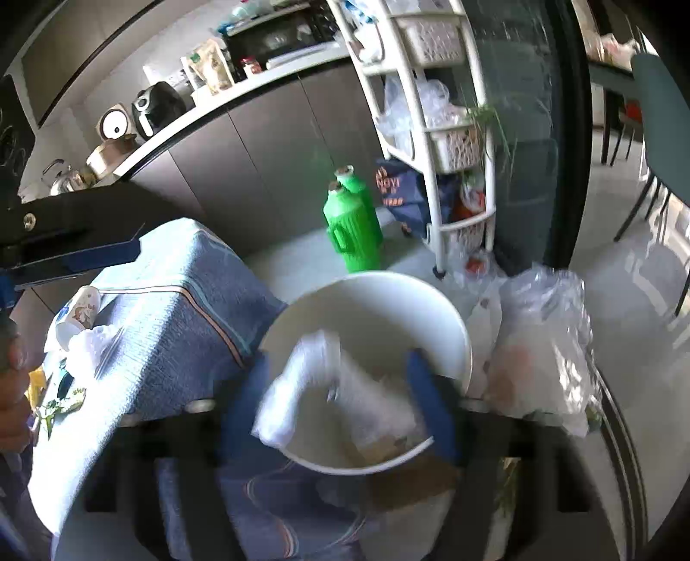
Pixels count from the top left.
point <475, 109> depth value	442 millimeters
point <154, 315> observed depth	181 millimeters
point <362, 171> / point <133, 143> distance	1206 millimeters
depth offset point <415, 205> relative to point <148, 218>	-254 millimeters
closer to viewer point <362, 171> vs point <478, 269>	Point <478, 269>
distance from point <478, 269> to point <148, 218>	1375 millimeters
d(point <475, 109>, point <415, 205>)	343 millimeters
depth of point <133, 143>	913 millimeters
